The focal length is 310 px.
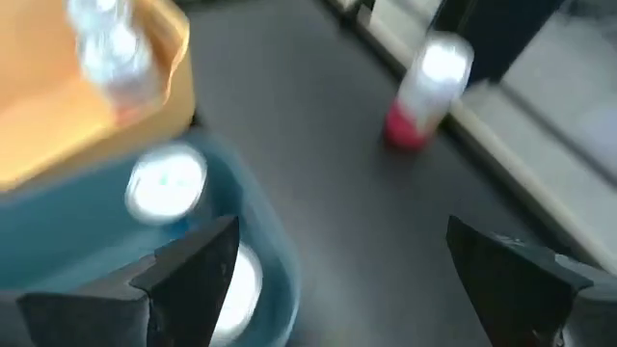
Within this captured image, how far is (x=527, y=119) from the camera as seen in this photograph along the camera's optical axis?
5.290ft

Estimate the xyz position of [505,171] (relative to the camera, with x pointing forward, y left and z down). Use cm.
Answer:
(42.3, -26.3, -0.7)

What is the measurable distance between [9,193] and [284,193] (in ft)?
0.856

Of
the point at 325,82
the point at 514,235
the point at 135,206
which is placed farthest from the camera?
the point at 325,82

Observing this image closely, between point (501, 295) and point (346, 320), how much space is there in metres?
0.273

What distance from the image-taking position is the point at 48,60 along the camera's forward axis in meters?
0.379

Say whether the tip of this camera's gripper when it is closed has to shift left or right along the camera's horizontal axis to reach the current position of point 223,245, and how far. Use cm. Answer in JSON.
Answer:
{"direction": "left", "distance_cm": 3.6}

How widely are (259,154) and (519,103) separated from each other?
5.767 ft

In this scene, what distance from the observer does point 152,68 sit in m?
0.319

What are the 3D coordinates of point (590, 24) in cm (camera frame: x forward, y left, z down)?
(205.9, -184.7, -100.9)

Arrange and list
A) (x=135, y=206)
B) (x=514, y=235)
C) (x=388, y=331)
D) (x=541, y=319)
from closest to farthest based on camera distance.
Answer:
(x=541, y=319), (x=135, y=206), (x=388, y=331), (x=514, y=235)

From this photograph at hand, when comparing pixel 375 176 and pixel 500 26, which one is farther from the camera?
pixel 500 26

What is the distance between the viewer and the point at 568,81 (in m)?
1.795

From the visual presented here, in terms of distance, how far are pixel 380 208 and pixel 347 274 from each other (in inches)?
3.63

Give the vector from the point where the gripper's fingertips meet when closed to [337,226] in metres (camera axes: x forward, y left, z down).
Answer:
(0.263, -0.019, 0.041)

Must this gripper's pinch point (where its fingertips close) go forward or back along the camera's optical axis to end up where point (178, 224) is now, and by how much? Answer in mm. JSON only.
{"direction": "forward", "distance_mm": 124}

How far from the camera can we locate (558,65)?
1.859 m

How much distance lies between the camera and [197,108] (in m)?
0.434

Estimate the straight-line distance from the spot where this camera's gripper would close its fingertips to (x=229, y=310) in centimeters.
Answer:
12.2

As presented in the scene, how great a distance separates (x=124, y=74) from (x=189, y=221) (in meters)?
0.170

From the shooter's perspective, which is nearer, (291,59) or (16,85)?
(16,85)

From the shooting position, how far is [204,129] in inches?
16.49

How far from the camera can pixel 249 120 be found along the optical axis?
1.417ft

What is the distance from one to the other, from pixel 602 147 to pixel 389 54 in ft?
5.607

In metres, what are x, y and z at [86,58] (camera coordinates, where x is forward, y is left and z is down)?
(0.288, 0.211, -0.110)

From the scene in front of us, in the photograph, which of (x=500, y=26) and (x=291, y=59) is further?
(x=500, y=26)

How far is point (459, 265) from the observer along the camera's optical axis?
0.097m
